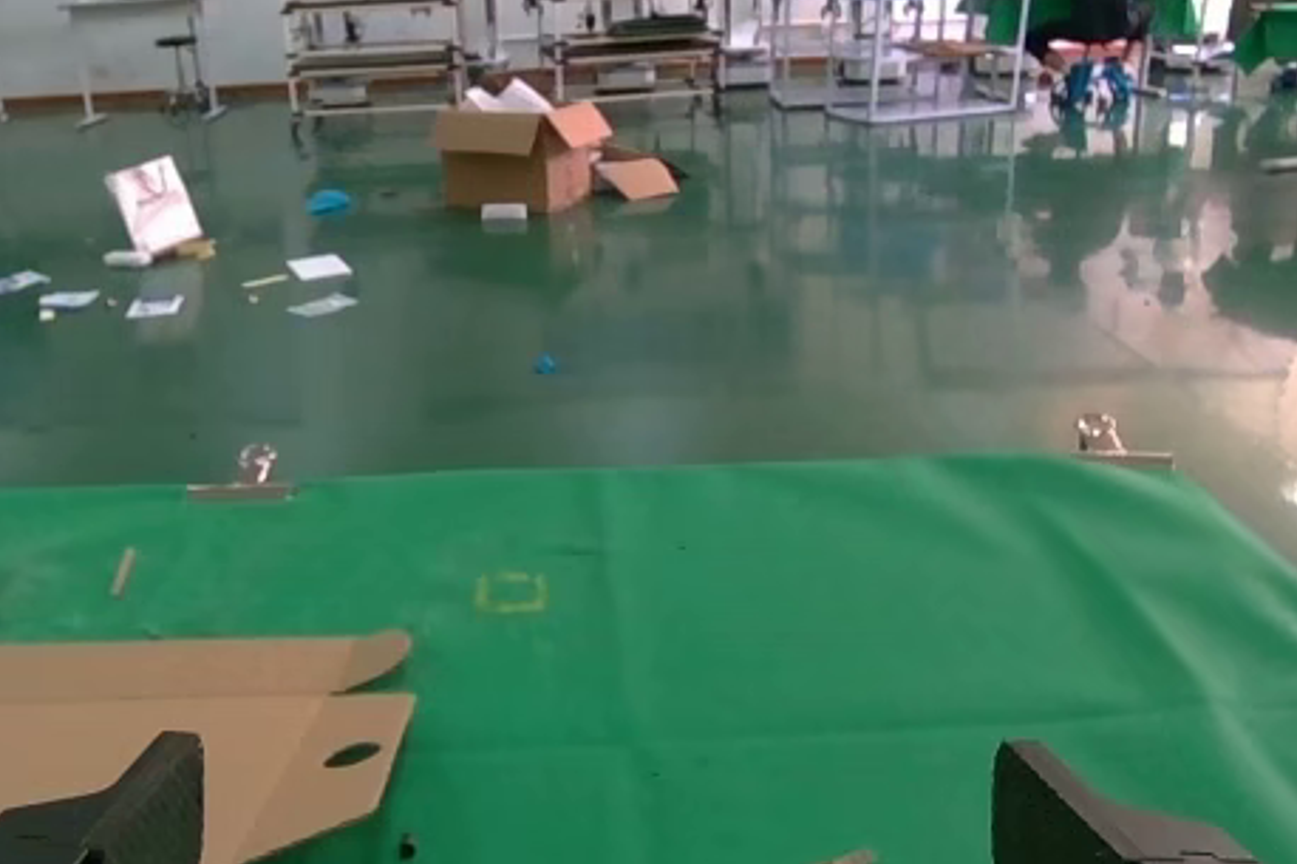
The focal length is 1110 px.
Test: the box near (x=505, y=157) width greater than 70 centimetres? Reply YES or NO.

NO

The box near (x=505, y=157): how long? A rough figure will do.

0.58 metres

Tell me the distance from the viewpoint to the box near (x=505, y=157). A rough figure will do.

4.27 metres

